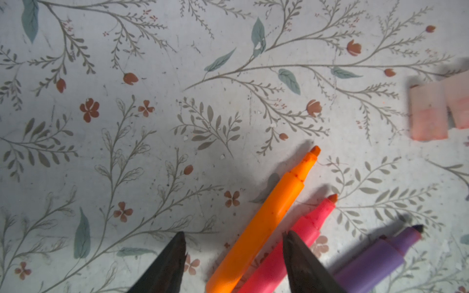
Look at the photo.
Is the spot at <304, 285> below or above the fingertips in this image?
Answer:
In the image, the spot at <304, 285> is below the fingertips.
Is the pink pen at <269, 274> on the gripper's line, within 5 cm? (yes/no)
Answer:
yes
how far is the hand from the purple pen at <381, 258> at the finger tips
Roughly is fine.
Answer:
4 in away.
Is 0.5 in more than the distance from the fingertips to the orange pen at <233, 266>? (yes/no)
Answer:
no
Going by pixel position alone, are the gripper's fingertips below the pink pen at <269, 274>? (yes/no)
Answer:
No.
